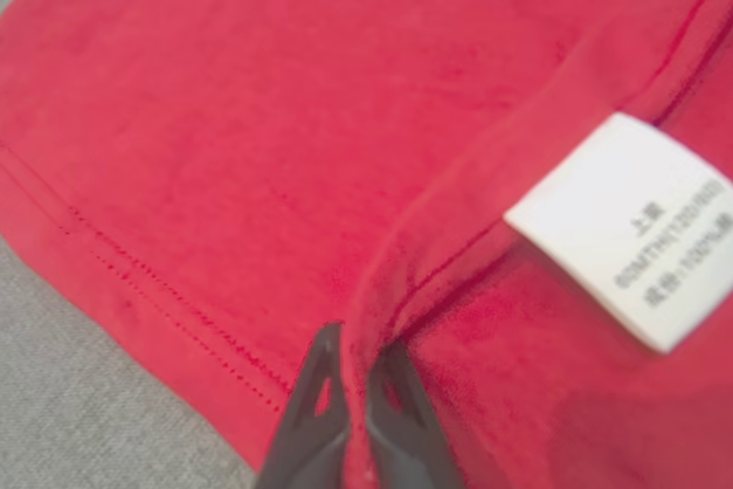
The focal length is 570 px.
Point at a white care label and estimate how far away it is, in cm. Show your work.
Position in the image: (635, 213)
Endpoints: (568, 156), (725, 296)
Span in pixels = sqrt((725 - 568)^2 + (296 - 156)^2) = 210 px
True span: about 3.3 cm
Distance from the camera = focal length * true span / span in pixels = 570 * 3.3 / 210 = 9.0 cm
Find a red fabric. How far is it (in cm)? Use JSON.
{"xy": [318, 41], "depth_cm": 13.8}
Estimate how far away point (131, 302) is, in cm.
13.2
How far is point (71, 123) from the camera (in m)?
0.155
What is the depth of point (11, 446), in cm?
13.4
